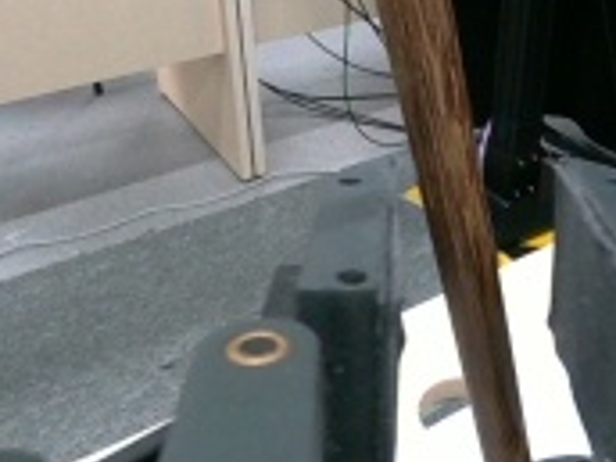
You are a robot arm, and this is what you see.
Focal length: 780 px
The chopstick at (x=427, y=98) has a depth from the camera of 0.08 metres.
When point (x=342, y=223) and point (x=313, y=359) are compared by camera distance, the farther is point (x=342, y=223).
From the camera's viewpoint, the farther of point (x=59, y=449) and point (x=492, y=66) is point (x=492, y=66).
Point (x=51, y=449) sits 1.26 metres from the camera.
From where the picture was taken, point (x=574, y=98) is about 1.53 metres away.
The distance between the camera and point (x=309, y=8) comes out to 1.67 metres.
A string stretched from the chopstick at (x=427, y=98) to point (x=313, y=359) would measure 0.03 metres.
